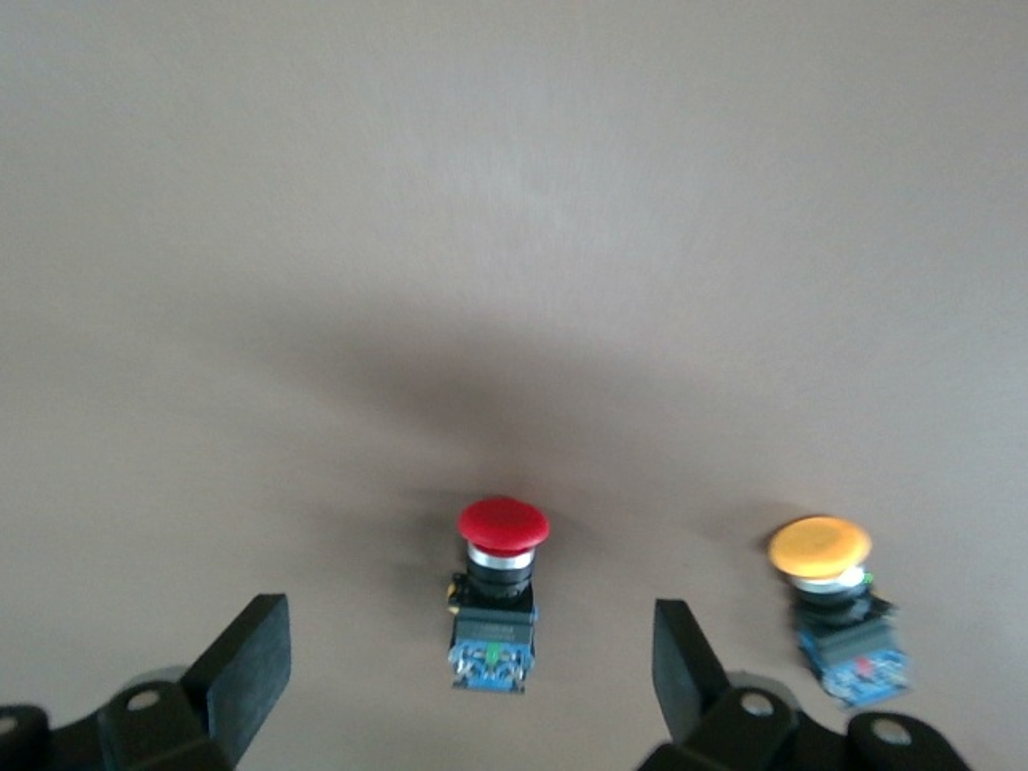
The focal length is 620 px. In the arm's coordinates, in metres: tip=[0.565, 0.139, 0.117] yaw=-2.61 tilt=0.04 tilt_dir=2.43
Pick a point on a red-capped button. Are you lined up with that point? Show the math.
Red-capped button: pixel (501, 522)
Where the gripper would land: (488, 482)
Offset right in the image: about 0.007 m
Offset up in the image: about -0.012 m
Image right, in the arm's axes = (cos(yaw), sin(yaw)) = (cos(-2.61), sin(-2.61)) = (-0.862, -0.507)
Image up, in the arm's axes = (-sin(yaw), cos(yaw)) = (0.507, -0.862)
Move = offset right * image right + offset up * image up = 0.007 * (-0.862, -0.507) + (-0.012) * (0.507, -0.862) = (-0.012, 0.007) m
New position = tip + move = (0.565, 0.139) + (-0.012, 0.007) = (0.553, 0.146) m
Length of the move = sqrt((-0.012)^2 + 0.007^2) = 0.014 m
Lined up (within 0.02 m)? 0.014 < 0.02, so yes
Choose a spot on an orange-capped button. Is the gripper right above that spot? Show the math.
Orange-capped button: pixel (819, 550)
Where the gripper would land: (488, 482)
Offset right in the image: about 0.142 m
Offset up in the image: about -0.027 m
Image right, in the arm's axes = (cos(yaw), sin(yaw)) = (cos(-2.61), sin(-2.61)) = (-0.862, -0.507)
Image up, in the arm's axes = (-sin(yaw), cos(yaw)) = (0.507, -0.862)
Move = offset right * image right + offset up * image up = 0.142 * (-0.862, -0.507) + (-0.027) * (0.507, -0.862) = (-0.136, -0.049) m
New position = tip + move = (0.565, 0.139) + (-0.136, -0.049) = (0.429, 0.090) m
Length of the move = sqrt((-0.136)^2 + (-0.049)^2) = 0.145 m
Lined up (within 0.02 m)? 0.145 >= 0.02, so no
